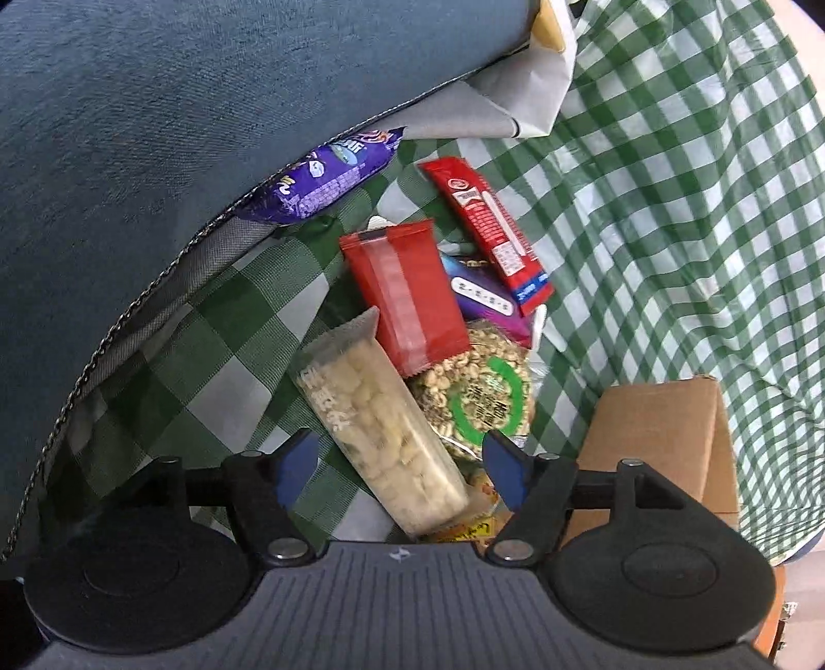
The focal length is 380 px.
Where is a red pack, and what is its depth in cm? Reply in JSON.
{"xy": [408, 294], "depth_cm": 20.4}
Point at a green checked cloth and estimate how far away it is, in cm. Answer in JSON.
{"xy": [645, 217], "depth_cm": 40.8}
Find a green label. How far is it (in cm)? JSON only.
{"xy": [485, 397], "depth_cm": 22.8}
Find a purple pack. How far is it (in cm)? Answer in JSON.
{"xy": [325, 178], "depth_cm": 18.0}
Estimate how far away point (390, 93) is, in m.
0.185
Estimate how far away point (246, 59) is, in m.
0.074
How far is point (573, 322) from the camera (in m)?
0.351
